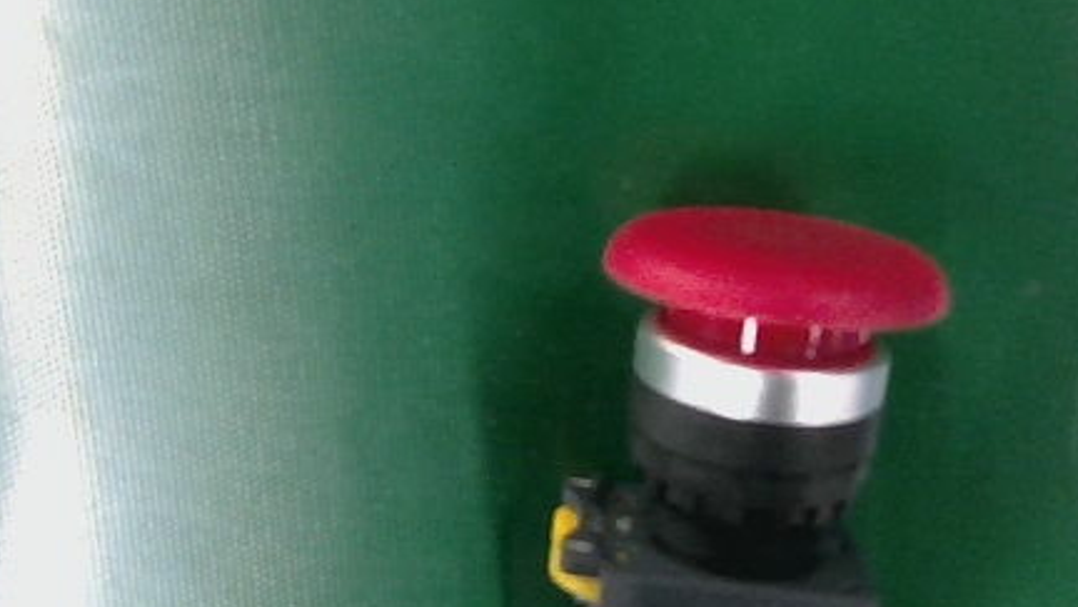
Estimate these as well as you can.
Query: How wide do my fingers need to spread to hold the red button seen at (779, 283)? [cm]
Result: That'd be about 1.8 centimetres.
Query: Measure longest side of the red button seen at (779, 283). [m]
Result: About 0.040 metres, I think.
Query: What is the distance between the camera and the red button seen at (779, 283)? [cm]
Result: Somewhere near 12.8 centimetres.
